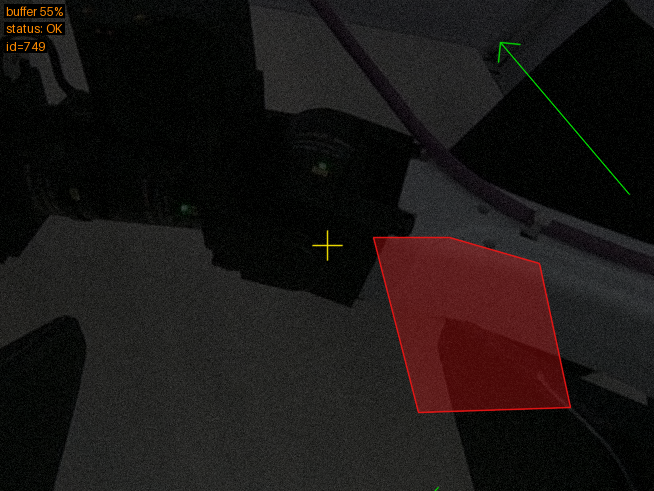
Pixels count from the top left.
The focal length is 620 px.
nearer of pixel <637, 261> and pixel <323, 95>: Pixel <637, 261>.
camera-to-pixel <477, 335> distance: 5 inches.
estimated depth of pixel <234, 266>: 11 inches.
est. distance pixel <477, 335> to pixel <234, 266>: 6 inches.
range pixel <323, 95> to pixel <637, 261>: 21 inches.
